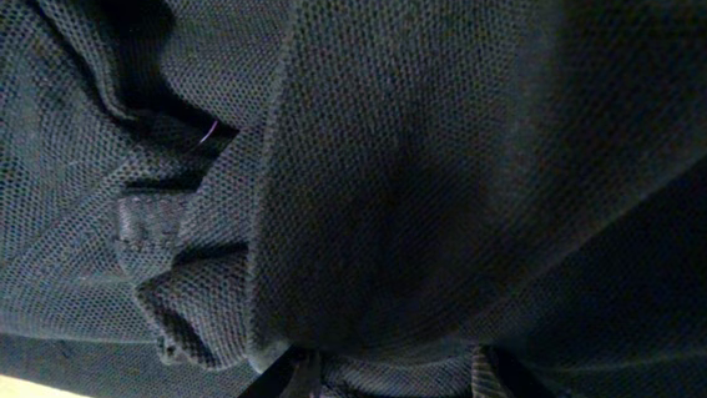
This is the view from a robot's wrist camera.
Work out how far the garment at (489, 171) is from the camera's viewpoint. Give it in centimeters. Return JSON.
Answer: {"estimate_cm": 6.7}
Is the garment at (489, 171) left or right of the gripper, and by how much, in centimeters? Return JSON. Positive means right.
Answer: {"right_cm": 1.6}
